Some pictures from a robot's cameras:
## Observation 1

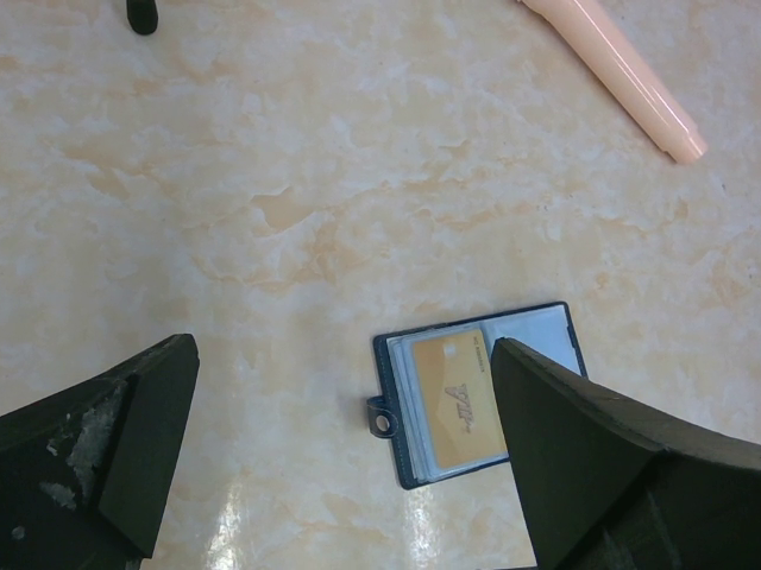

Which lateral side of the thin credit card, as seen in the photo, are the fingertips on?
left
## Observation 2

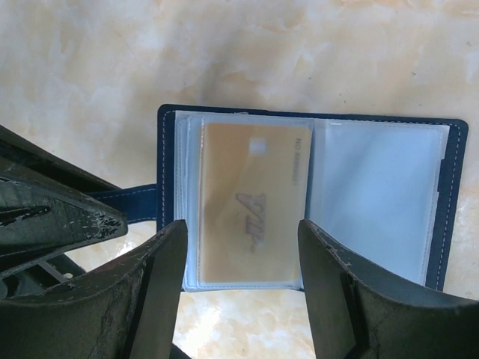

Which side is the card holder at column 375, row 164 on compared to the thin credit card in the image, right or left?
right
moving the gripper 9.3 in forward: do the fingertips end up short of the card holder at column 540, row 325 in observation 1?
no
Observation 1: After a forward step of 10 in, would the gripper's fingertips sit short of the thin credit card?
no
